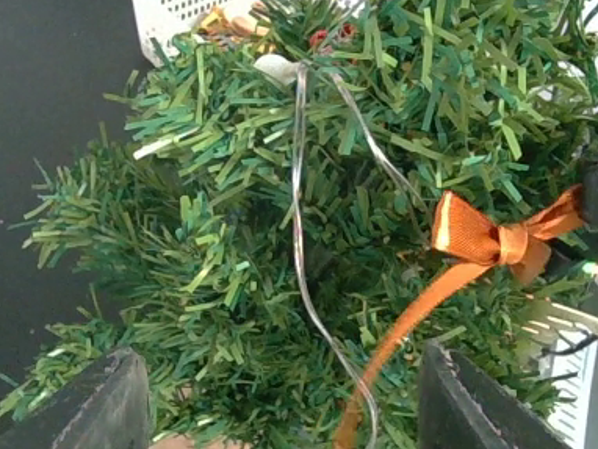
Q1. Would moving the gripper 37mm in its pointing direction leave it still before the ribbon seen at column 464, row 233?
A1. Yes.

Q2. Is the pointing axis of your fingers within 20mm of the ribbon seen at column 464, row 233?
A2. No.

